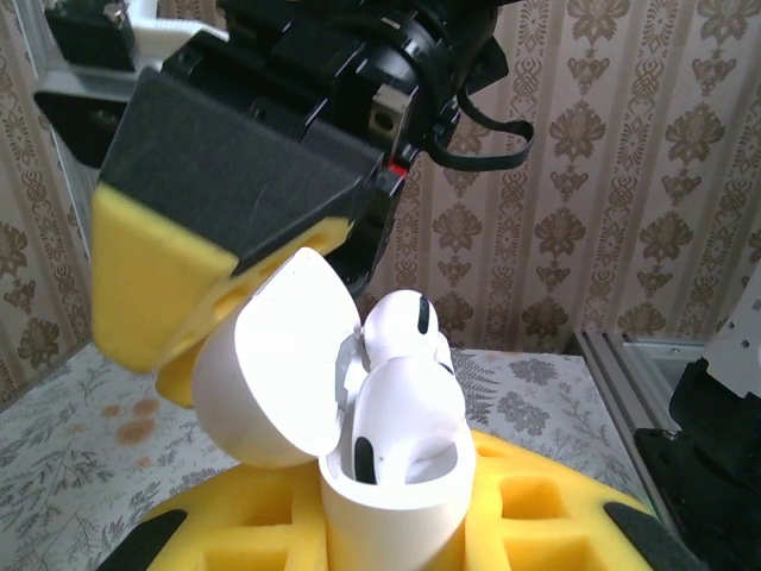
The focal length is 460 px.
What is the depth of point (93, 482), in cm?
44.6
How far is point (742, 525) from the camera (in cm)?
37.9
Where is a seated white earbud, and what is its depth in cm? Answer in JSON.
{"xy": [410, 401], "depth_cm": 6.1}
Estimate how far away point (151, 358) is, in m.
0.102
